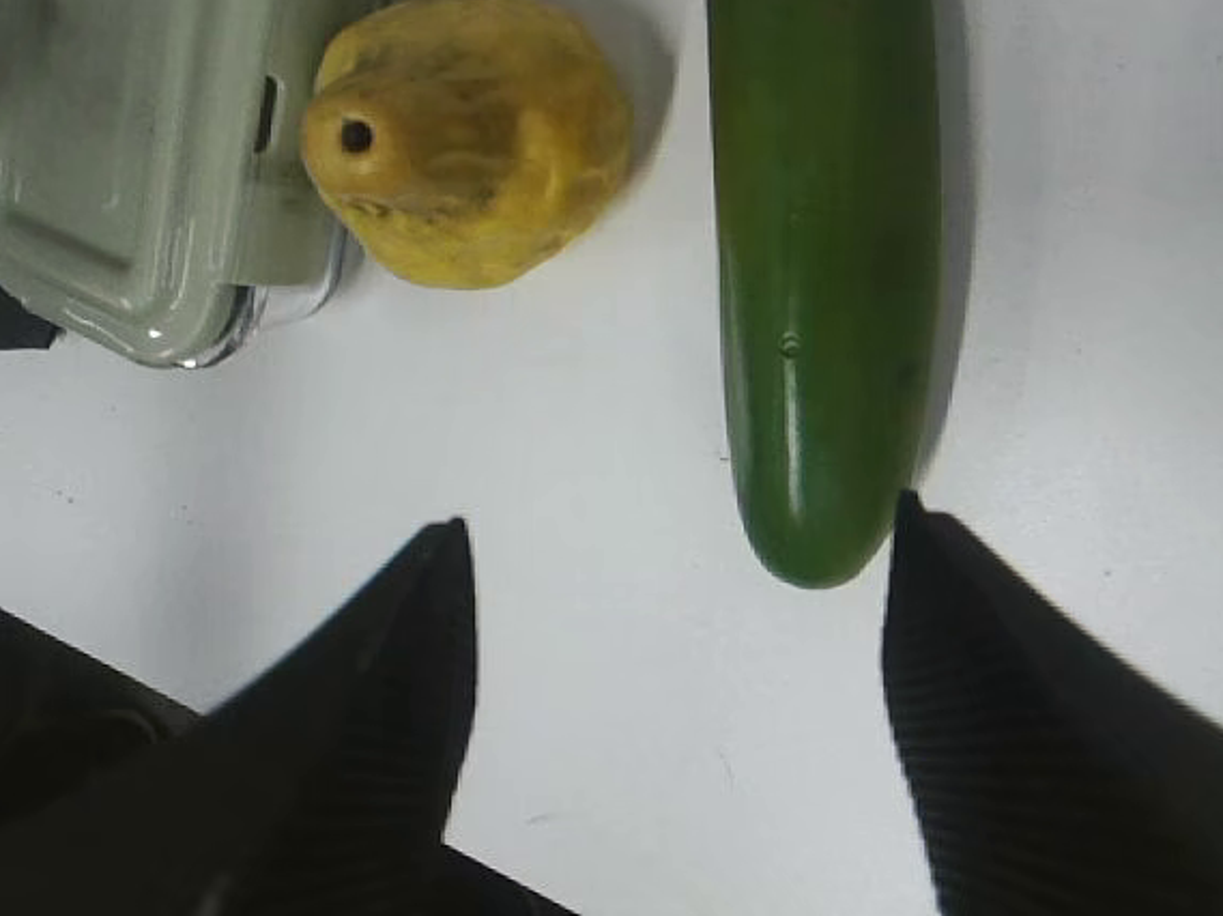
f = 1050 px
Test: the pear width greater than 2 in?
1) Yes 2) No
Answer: 1)
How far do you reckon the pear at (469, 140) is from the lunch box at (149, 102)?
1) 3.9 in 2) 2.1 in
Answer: 1)
